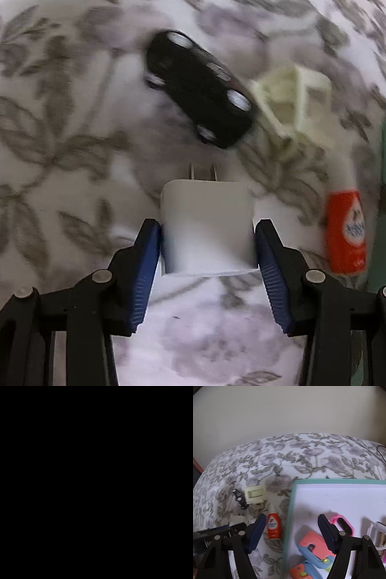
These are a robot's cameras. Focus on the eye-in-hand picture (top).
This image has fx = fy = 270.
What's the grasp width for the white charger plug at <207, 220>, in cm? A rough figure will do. About 4 centimetres across.
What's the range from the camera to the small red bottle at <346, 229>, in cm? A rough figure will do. About 14 centimetres.
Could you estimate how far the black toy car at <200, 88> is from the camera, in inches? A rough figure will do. Looks like 5 inches.
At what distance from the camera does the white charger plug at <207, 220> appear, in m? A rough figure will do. It's roughly 0.11 metres from the lens.
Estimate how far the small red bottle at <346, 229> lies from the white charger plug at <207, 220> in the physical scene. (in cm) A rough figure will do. About 9 centimetres, straight-line.
